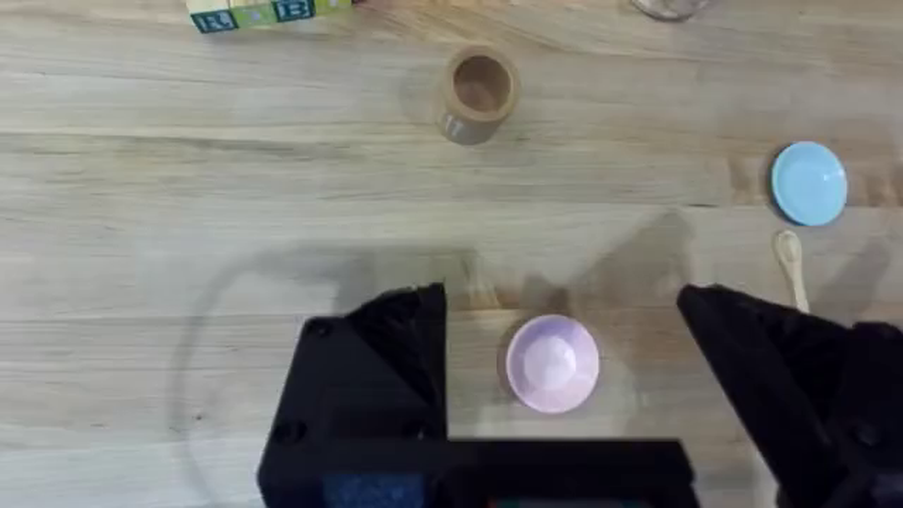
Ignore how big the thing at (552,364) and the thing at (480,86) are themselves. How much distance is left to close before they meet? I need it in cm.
15.0 cm
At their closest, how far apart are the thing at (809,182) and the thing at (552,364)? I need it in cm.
22.1 cm
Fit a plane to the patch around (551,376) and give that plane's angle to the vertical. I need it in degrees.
88°
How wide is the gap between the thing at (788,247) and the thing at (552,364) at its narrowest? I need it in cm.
20.0 cm
